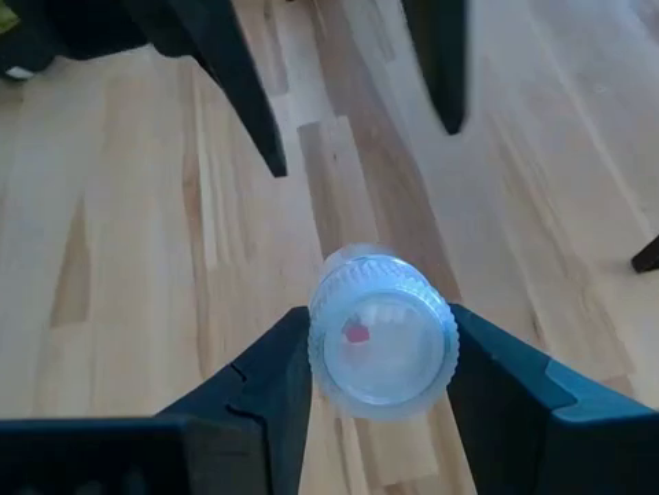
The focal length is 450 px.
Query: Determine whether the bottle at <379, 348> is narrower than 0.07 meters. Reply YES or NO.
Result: YES
